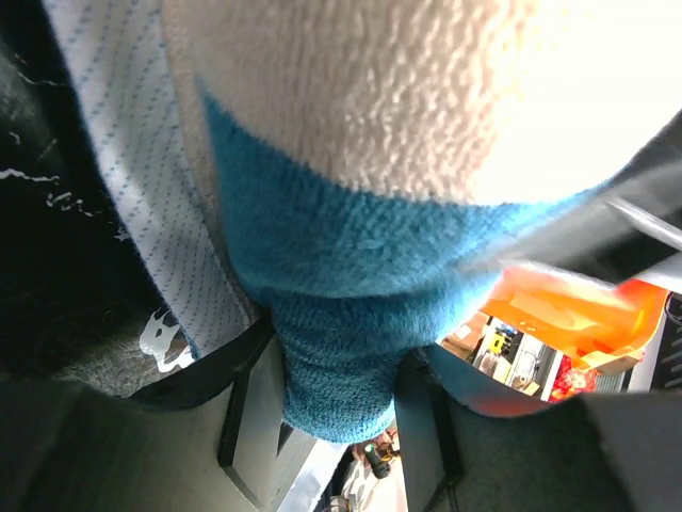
* **depth at pixel column 181, row 437 (cm):** 5.1
* **distance from camera to pixel column 198, row 444 (cm):** 5.2
* **pixel column 464, row 283 z-depth (cm):** 9.3
